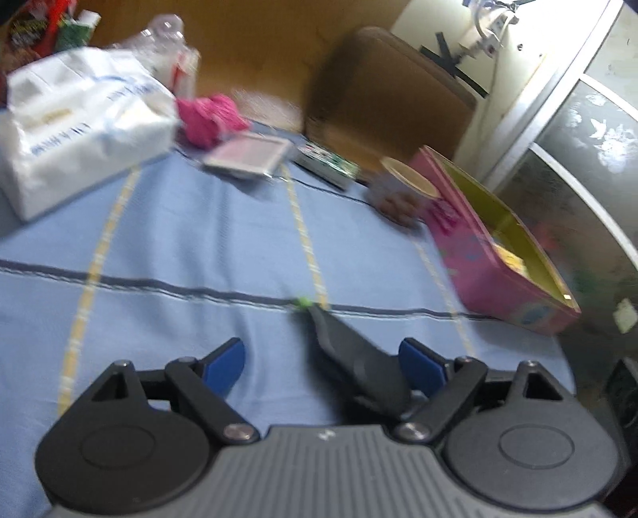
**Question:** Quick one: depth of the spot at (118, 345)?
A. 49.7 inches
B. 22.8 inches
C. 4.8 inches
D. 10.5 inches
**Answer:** C

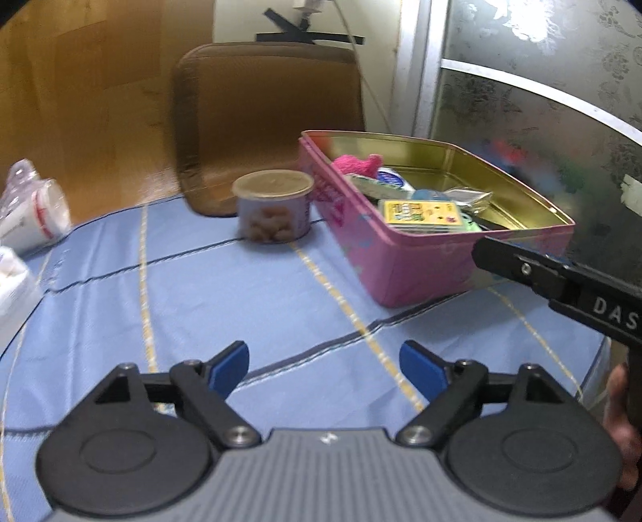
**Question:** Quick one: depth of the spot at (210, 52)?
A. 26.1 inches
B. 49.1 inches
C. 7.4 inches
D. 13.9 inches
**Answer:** D

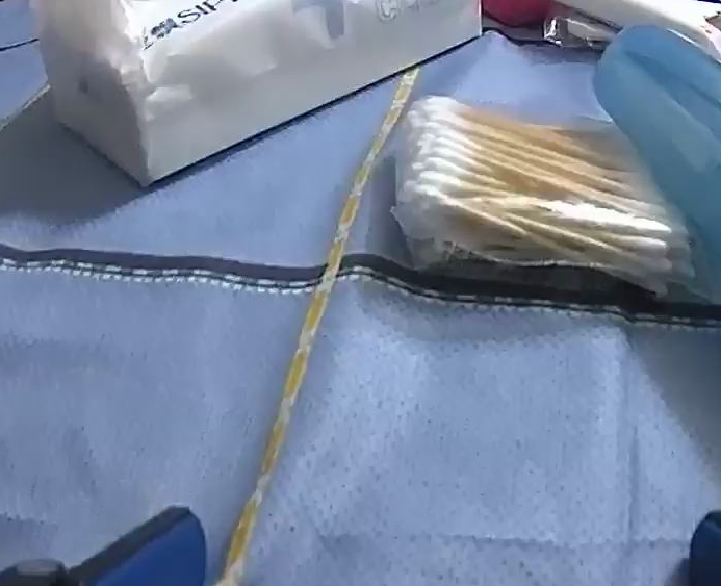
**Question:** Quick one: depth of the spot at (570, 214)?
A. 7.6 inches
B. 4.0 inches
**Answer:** A

